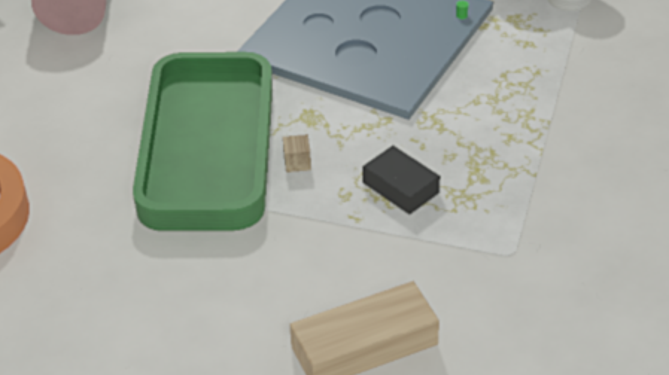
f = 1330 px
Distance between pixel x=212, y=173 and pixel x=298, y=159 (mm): 69
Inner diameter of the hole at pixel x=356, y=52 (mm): 36
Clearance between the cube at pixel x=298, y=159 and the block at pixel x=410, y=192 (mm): 43
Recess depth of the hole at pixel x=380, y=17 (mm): 4
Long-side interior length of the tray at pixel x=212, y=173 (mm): 174
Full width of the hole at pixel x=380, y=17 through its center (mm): 36
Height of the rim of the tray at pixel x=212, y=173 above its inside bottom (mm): 16
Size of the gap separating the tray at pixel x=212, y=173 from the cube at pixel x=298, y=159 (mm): 12
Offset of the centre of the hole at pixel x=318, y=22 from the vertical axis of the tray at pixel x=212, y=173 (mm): 176
